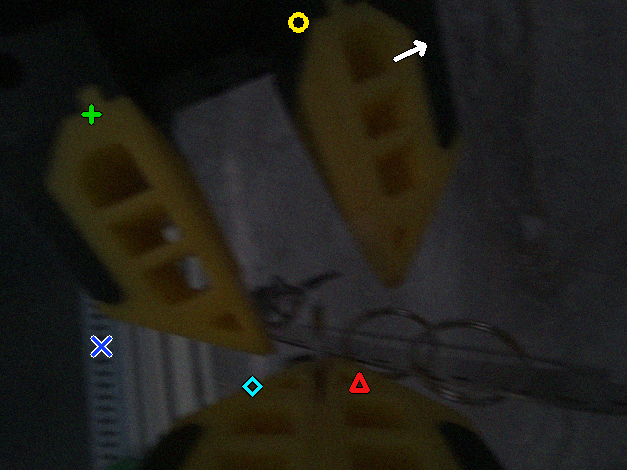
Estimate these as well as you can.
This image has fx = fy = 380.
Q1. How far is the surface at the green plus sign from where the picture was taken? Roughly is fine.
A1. 7 cm

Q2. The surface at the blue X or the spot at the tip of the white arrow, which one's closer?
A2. The spot at the tip of the white arrow

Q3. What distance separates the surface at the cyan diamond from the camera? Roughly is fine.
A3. 8 cm

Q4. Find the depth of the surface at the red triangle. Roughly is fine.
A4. 8 cm

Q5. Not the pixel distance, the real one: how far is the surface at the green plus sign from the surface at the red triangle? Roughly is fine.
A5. 7 cm

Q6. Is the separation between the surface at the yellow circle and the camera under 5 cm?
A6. No

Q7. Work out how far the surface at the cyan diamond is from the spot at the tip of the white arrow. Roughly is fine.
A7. 8 cm

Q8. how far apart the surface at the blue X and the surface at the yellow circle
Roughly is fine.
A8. 39 cm

